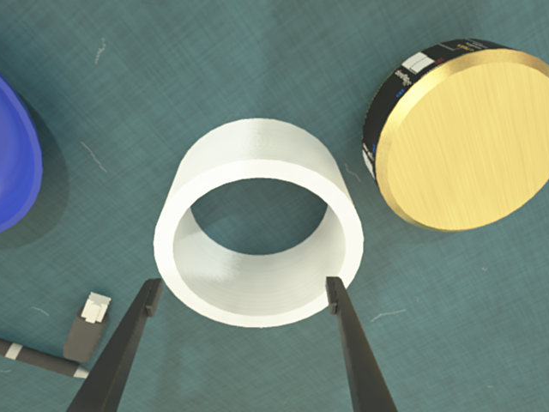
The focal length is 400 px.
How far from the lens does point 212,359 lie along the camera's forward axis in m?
0.28

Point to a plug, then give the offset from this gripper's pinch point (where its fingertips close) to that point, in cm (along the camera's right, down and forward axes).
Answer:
(87, 329), offset (-10.3, 4.8, 10.4)

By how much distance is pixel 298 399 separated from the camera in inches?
12.23

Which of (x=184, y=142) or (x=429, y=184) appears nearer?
(x=429, y=184)

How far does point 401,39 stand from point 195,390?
0.27 m

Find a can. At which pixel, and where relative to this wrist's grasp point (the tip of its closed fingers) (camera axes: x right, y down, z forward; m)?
(465, 133), offset (0.090, -0.057, 0.023)

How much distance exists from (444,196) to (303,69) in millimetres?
86

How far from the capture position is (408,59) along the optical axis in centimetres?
17.6

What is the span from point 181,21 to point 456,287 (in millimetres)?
222

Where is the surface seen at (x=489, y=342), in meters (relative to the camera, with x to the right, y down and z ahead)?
(0.156, 0.099, 0.286)

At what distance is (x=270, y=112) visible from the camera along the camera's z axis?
0.19m

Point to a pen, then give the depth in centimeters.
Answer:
(5, 348), 25.8 centimeters

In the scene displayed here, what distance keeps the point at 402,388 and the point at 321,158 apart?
224mm

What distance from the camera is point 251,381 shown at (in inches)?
11.68

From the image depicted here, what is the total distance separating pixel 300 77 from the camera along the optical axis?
185 millimetres

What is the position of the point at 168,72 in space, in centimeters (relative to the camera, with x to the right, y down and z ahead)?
(-4.8, -6.0, 18.1)

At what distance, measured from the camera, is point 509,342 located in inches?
11.30

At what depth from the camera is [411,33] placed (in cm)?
17.6
